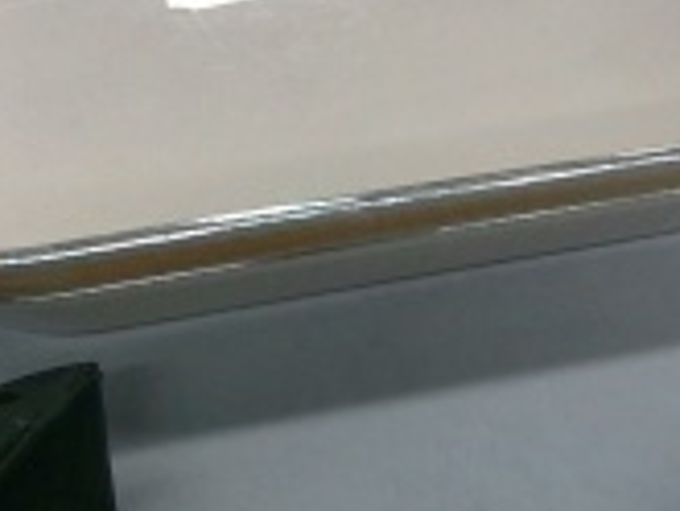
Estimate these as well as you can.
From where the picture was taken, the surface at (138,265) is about 9.0 centimeters away.
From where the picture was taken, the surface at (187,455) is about 10.6 centimeters away.
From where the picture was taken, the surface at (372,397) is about 10.9 centimeters away.
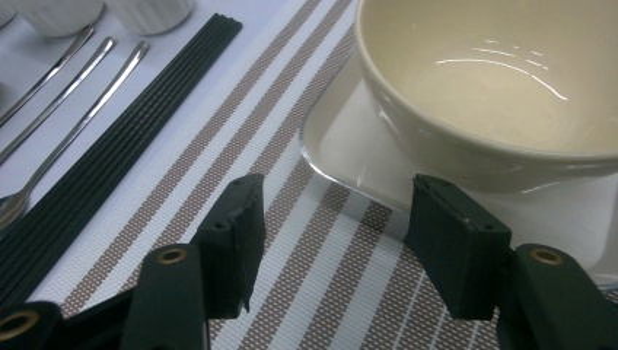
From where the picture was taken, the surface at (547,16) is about 14.9 centimeters away.
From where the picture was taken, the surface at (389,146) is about 17.2 centimeters away.
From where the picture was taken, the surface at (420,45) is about 16.1 centimeters away.
